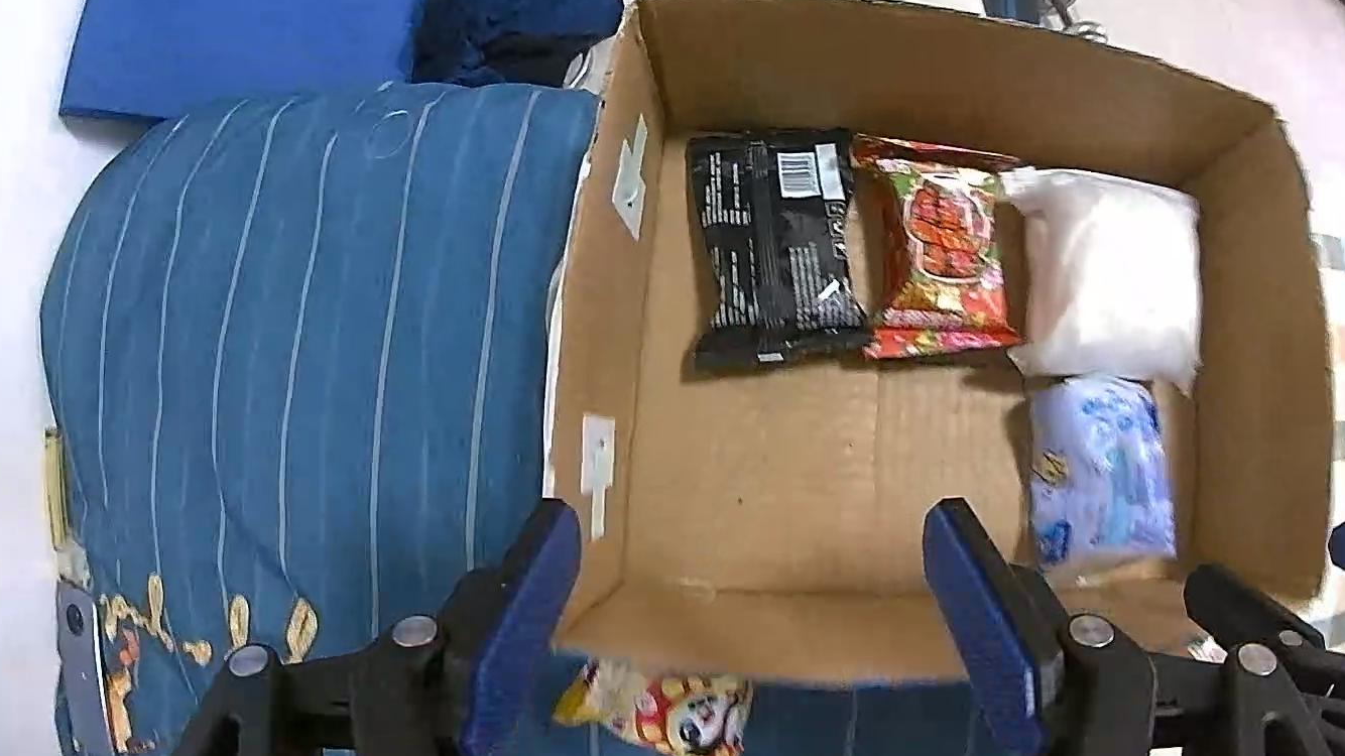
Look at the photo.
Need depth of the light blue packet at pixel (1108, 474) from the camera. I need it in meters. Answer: 0.254 m from the camera.
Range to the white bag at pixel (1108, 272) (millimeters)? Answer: Maybe 254 mm.
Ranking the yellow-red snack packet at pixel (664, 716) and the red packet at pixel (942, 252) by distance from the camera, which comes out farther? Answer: The red packet.
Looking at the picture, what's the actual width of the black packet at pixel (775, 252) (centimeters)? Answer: I'd estimate 6.9 cm.
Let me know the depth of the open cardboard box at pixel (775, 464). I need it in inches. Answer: Around 11.6 in.
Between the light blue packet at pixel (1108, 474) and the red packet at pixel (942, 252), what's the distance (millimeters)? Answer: 136 mm
